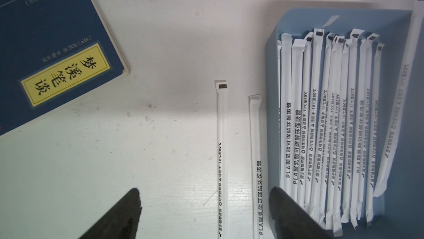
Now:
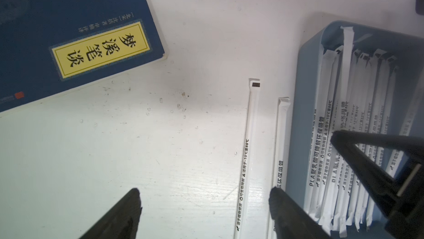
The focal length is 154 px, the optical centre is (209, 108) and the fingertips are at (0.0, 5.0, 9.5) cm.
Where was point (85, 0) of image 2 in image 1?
[45, 31]
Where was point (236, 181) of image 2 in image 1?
[214, 187]
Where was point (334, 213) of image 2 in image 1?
[326, 210]
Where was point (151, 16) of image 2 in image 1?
[107, 36]
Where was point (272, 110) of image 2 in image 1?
[243, 109]
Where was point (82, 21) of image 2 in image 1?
[44, 52]
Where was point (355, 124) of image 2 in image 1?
[337, 113]
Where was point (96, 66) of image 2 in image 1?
[62, 91]
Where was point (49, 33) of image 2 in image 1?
[17, 68]
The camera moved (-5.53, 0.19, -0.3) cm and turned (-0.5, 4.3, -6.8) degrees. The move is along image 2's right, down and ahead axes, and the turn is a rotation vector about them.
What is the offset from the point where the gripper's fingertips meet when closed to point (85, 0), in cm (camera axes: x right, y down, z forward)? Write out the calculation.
In image 1: (45, 31)
Lens distortion: small
With the camera's turn undone = (45, 31) rotated by (0.5, -4.3, 6.8) degrees = (29, 1)
Parallax in x = 29 - 85 = -56 px
Pixels from centre = 29 - 209 = -180 px
Depth = (focal length × move right - pixels from centre × move ahead) / parallax = (154 × (-5.53) - (-180) × (-0.3)) / (-56) = (-851.62 - 54) / (-56) = -905.62 / (-56) = 16.2 cm
Right of the camera ≈ -13.1 cm
Down from the camera ≈ -10.7 cm
Offset = (right, down, depth) - fingertips = (-13.1, -10.7, 16.2) - (0.0, 5.0, 9.5) = (-13.1, -15.7, 6.7) cm
If I closed now, would that point be between the fingertips? no
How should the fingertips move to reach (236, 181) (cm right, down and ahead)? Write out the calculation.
In image 1: (214, 187)
Lens distortion: small
With the camera's turn undone = (214, 187) rotated by (0.5, -4.3, 6.8) degrees = (193, 185)
Parallax in x = 193 - 236 = -43 px
Pixels from centre = 193 - 209 = -16 px
Depth = (focal length × move right - pixels from centre × move ahead) / parallax = (154 × (-5.53) - (-16) × (-0.3)) / (-43) = (-851.62 - 4.8) / (-43) = -856.42 / (-43) = 19.9 cm
Right of the camera ≈ 3.4 cm
Down from the camera ≈ 8.8 cm
Offset = (right, down, depth) - fingertips = (3.4, 8.8, 19.9) - (0.0, 5.0, 9.5) = (3.4, 3.8, 10.4) cm
If I closed now, would that point be between the fingertips? no
